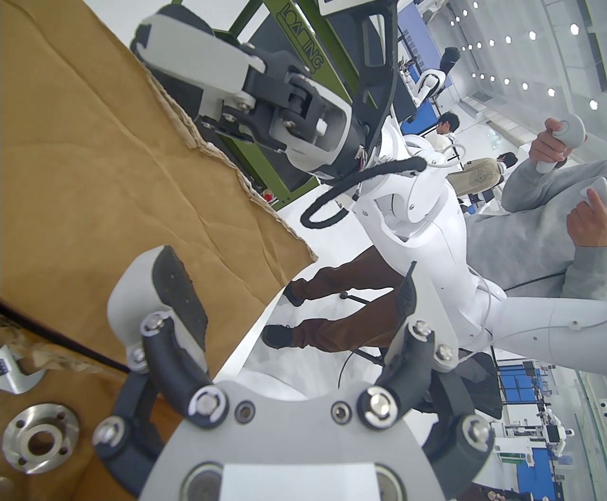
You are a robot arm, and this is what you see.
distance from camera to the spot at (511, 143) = 4.20 m
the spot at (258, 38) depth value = 1.05 m
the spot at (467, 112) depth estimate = 5.02 m
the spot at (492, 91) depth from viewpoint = 4.79 m
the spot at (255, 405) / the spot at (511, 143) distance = 6.39 m
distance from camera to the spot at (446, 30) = 4.26 m
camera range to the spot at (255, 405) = 0.06 m
